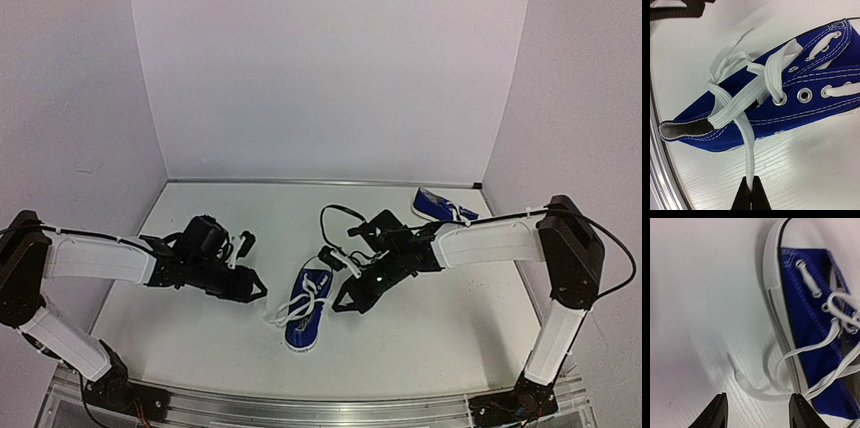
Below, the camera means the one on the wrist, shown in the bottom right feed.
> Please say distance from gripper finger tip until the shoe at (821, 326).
The separation between the fingertips and the shoe at (821, 326) measures 0.098 metres.
